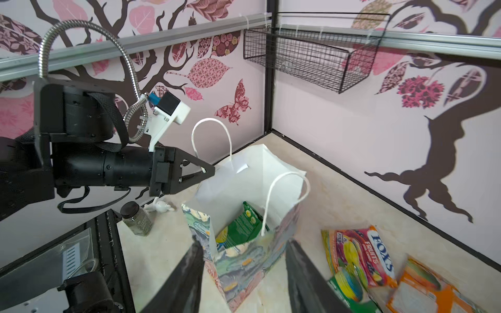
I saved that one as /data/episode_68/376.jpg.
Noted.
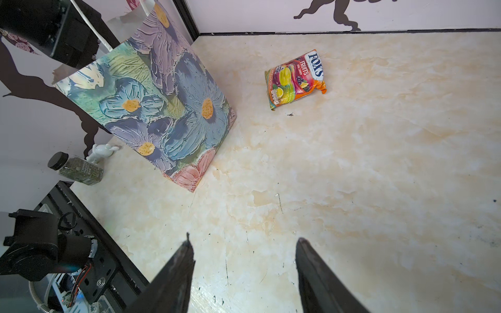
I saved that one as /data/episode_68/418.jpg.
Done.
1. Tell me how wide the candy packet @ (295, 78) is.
approx. 5.1 inches
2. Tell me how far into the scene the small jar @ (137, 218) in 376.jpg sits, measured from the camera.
approx. 18.9 inches
